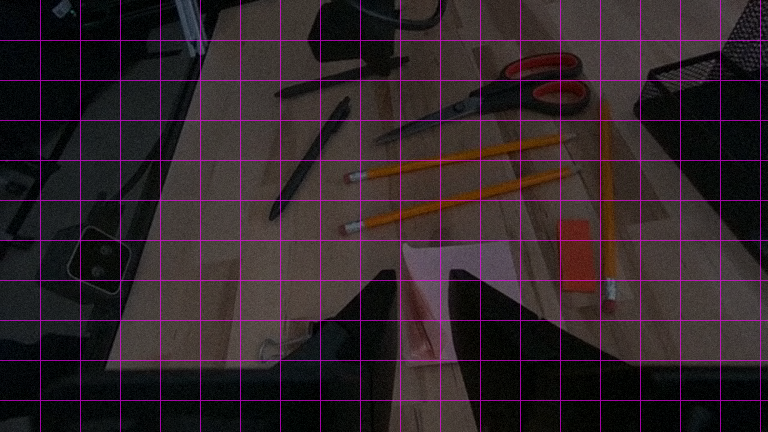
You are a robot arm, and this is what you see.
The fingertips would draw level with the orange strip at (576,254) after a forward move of 13.1 centimetres.
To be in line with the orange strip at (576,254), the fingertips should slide 10.9 centimetres to the right.
